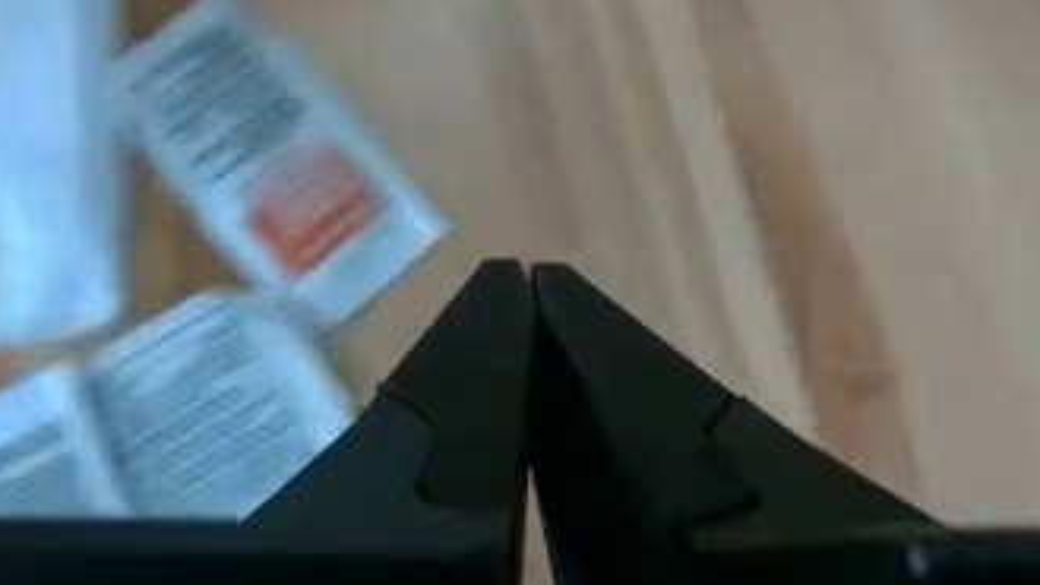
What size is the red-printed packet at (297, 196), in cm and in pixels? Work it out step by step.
Actual size ≈ 6.3 cm
Opposite edges: (158, 36), (378, 288)
Apparent size = √((378 - 158)² + (288 - 36)²) = 335 px
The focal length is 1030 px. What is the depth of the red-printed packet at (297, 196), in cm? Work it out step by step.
Distance from the camera = focal length × actual size / apparent size = 1030 × 6.3 / 335 = 19.4 cm
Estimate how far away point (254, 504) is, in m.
0.17
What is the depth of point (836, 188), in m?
0.18
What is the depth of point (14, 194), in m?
0.18
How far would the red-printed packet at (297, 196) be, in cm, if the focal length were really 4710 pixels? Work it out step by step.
Distance from the camera = focal length × actual size / apparent size = 4710 × 6.3 / 335 = 88.6 cm
